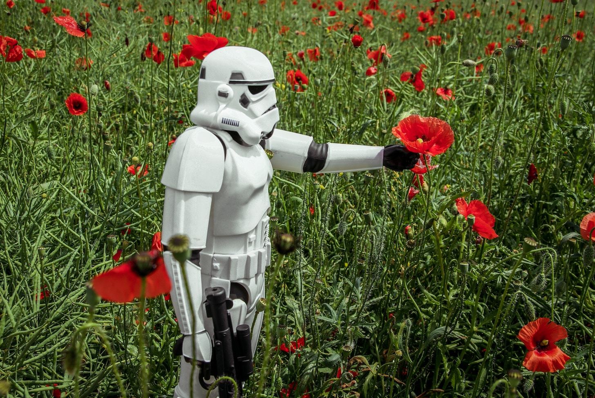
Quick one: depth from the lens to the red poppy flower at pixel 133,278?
Around 0.758 m
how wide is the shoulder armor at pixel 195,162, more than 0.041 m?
Yep
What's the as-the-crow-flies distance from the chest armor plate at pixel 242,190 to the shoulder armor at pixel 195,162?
Around 0.078 m
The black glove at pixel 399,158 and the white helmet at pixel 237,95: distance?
Around 0.268 m
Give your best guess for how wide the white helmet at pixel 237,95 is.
Around 0.108 m
